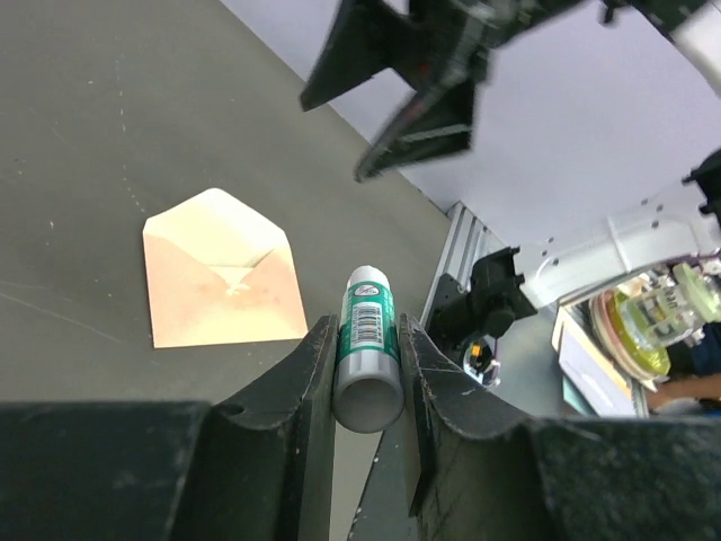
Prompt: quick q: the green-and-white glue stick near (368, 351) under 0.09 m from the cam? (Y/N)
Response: N

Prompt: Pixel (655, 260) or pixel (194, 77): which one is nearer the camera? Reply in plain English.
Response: Comparing pixel (655, 260) with pixel (194, 77), the nearer to the camera is pixel (655, 260).

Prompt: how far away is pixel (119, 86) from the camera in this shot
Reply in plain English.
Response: The depth at pixel (119, 86) is 0.486 m.

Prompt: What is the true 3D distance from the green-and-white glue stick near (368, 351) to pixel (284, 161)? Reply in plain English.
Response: A string stretched from the green-and-white glue stick near (368, 351) to pixel (284, 161) would measure 0.519 m.

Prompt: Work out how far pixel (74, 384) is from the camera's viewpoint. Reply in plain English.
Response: In camera coordinates, pixel (74, 384) has a depth of 0.328 m.

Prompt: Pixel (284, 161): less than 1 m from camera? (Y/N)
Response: Y

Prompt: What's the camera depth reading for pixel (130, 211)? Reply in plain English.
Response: The z-distance from the camera to pixel (130, 211) is 0.422 m.

